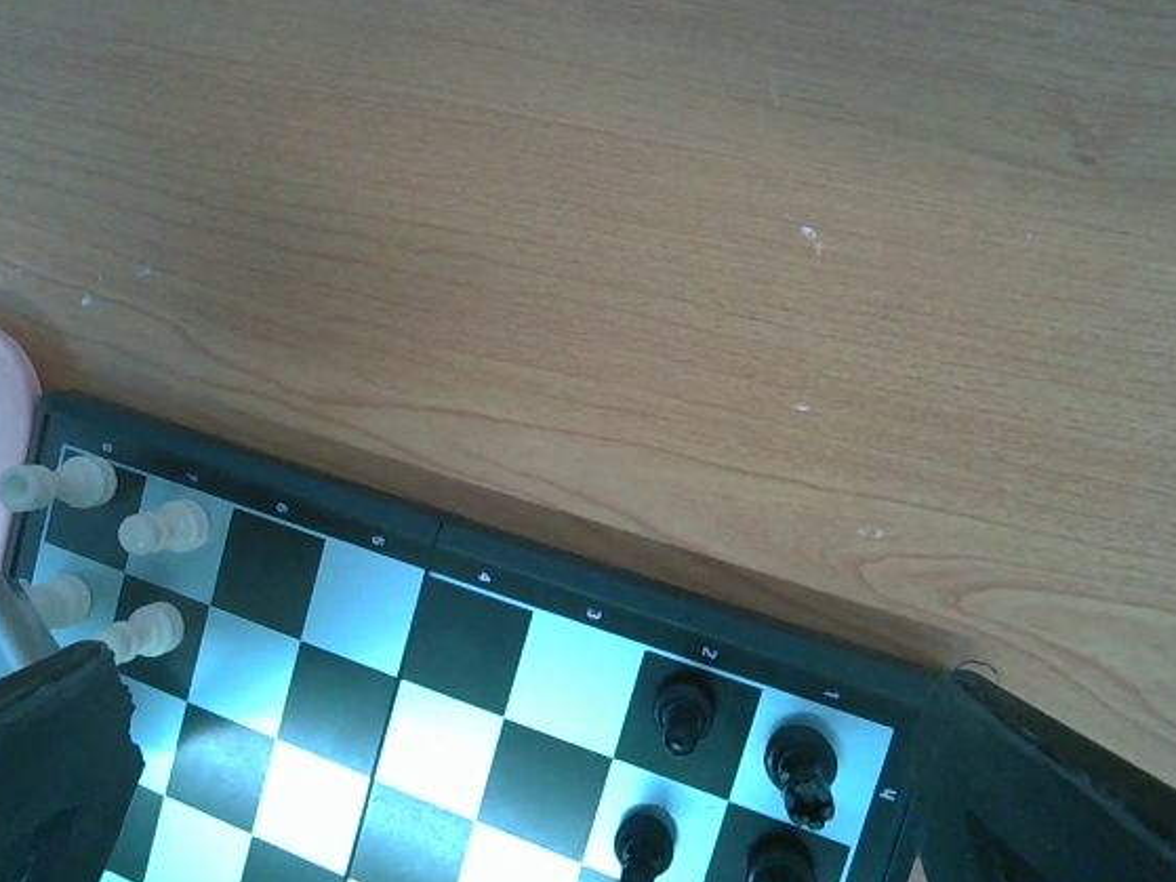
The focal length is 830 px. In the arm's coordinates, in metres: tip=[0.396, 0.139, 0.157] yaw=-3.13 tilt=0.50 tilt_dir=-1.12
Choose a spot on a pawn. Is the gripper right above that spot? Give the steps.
Pawn: at (175, 529)
Where the gripper would land: (648, 531)
Offset right in the picture ≈ -0.133 m
Offset up in the picture ≈ 0.000 m
Picture right, in the arm's axes = (cos(yaw), sin(yaw)) = (cos(-3.13), sin(-3.13)) = (-1.000, -0.012)
Picture up, in the arm's axes = (-sin(yaw), cos(yaw)) = (0.012, -1.000)
Move = offset right × picture right + offset up × picture up = -0.133 × (-1.000, -0.012) + 0.000 × (0.012, -1.000) = (0.133, 0.002) m
New position = tip + move = (0.396, 0.139) + (0.133, 0.002) = (0.529, 0.141) m
Length of the move = √(0.133² + 0.002²) = 0.133 m
Lined up (within 0.02 m)? 0.133 ≥ 0.02, so no
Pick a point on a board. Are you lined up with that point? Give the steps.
Board: at (396, 725)
Where the gripper would land: (648, 531)
Offset right in the picture ≈ -0.070 m
Offset up in the picture ≈ -0.056 m
Picture right, in the arm's axes = (cos(yaw), sin(yaw)) = (cos(-3.13), sin(-3.13)) = (-1.000, -0.012)
Picture up, in the arm's axes = (-sin(yaw), cos(yaw)) = (0.012, -1.000)
Move = offset right × picture right + offset up × picture up = -0.070 × (-1.000, -0.012) + (-0.056) × (0.012, -1.000) = (0.069, 0.057) m
New position = tip + move = (0.396, 0.139) + (0.069, 0.057) = (0.465, 0.196) m
Length of the move = √(0.069² + 0.057²) = 0.089 m
Lined up (within 0.02 m)? 0.089 ≥ 0.02, so no
